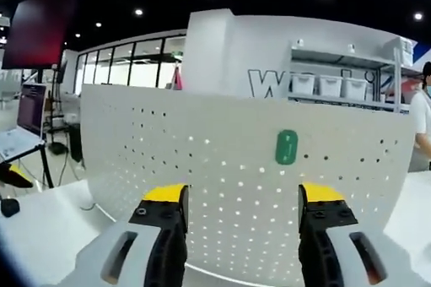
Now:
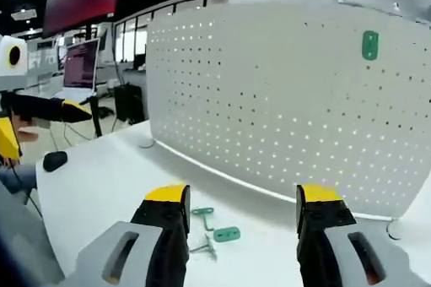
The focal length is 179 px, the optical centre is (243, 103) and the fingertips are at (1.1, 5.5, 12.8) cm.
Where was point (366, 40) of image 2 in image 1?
[281, 141]
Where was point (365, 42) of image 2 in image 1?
[280, 144]
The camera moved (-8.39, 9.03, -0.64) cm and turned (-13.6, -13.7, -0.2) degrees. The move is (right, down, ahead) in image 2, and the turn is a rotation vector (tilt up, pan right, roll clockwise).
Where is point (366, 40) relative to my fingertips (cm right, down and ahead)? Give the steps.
Match in image 1: (281, 141)
Lens distortion: too large to triangulate
Estimated depth ≈ 20.3 cm
Right of the camera ≈ 18.0 cm
Down from the camera ≈ -9.2 cm
From the fingertips = (right, down, depth) - fingertips = (18.0, -9.2, 20.3) - (1.1, 5.5, 12.8) = (16.9, -14.7, 7.5) cm
Between the fingers? no
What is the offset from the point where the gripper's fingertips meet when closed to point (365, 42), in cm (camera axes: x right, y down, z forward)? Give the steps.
Match in image 1: (280, 144)
Lens distortion: too large to triangulate
Estimated depth ≈ 20.5 cm
Right of the camera ≈ 17.9 cm
Down from the camera ≈ -8.9 cm
From the fingertips = (right, down, depth) - fingertips = (17.9, -8.9, 20.5) - (1.1, 5.5, 12.8) = (16.8, -14.4, 7.7) cm
Between the fingers? no
